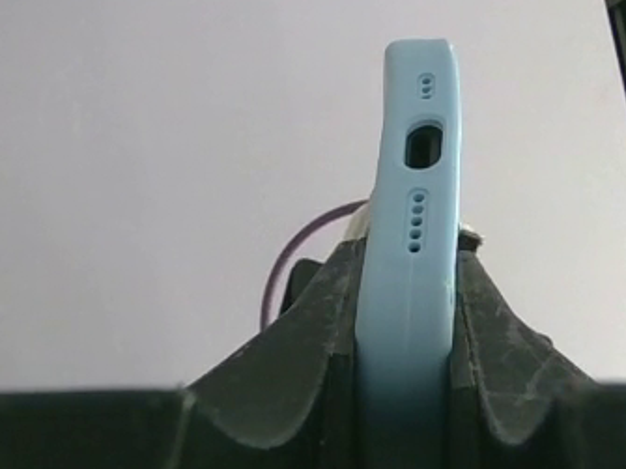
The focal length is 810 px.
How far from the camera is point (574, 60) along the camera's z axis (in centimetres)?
96.7

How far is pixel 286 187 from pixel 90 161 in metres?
0.212

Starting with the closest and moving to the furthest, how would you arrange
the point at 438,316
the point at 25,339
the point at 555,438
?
the point at 555,438 < the point at 438,316 < the point at 25,339

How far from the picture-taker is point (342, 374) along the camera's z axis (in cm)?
9.0

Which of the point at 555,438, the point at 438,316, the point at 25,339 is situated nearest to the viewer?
the point at 555,438

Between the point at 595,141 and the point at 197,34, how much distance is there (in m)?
0.498

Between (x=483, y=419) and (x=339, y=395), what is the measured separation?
21 millimetres

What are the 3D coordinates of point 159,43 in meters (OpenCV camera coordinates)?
(-0.168, -0.213, 0.907)

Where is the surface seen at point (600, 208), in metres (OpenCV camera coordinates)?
(0.359, -0.032, 0.973)

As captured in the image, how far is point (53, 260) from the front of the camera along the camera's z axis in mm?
894

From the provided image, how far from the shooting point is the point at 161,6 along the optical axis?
2.974ft

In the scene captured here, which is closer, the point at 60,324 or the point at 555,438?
the point at 555,438

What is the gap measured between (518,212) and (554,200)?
0.160ft

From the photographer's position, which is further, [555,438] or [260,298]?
[260,298]

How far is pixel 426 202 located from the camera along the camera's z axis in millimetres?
116

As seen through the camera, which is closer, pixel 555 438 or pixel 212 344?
pixel 555 438

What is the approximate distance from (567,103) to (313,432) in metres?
0.965

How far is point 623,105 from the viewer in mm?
976

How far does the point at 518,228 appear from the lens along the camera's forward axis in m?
0.958

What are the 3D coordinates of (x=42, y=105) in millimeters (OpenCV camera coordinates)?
(-286, -140, 892)

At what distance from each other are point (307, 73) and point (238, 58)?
3.13 inches

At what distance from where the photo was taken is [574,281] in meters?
0.968

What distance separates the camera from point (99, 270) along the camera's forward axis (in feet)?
2.954
